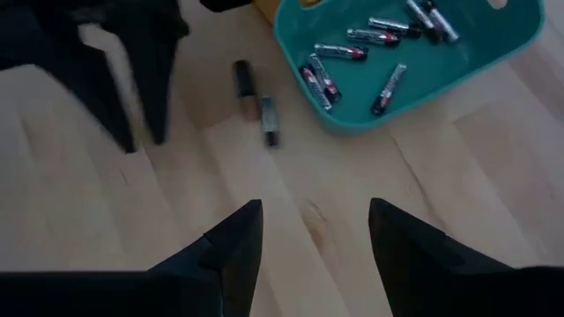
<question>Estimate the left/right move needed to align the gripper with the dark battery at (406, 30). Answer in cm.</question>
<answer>right by 8.8cm</answer>
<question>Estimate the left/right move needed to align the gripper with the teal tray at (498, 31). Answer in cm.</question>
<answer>right by 13.9cm</answer>
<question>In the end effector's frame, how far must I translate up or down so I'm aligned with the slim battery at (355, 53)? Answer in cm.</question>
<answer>up by 5.6cm</answer>
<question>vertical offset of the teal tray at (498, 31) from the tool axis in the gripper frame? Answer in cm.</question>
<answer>up by 7.1cm</answer>
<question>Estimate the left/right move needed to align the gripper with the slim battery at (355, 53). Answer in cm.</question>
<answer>right by 4.6cm</answer>
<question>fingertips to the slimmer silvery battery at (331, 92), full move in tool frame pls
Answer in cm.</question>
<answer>right by 2.6cm; up by 2.6cm; forward by 13.4cm</answer>
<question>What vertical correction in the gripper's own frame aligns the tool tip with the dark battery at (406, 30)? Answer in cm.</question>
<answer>up by 7.3cm</answer>
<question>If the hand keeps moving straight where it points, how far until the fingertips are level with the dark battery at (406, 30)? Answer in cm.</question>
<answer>~15.9cm</answer>
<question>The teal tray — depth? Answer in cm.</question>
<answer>~20.0cm</answer>
